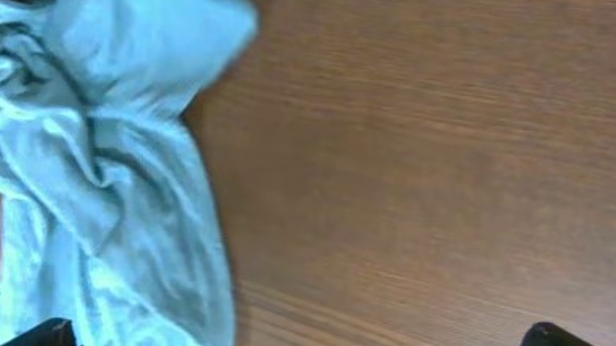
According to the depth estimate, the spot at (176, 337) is 417 millimeters from the camera.
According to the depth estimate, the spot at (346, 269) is 376 millimeters from the camera.
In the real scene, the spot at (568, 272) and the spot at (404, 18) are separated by 202 millimeters, point to point.
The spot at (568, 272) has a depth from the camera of 333 millimeters.
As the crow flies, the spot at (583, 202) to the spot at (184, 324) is 300 millimeters.
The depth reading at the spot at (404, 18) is 358 millimeters.
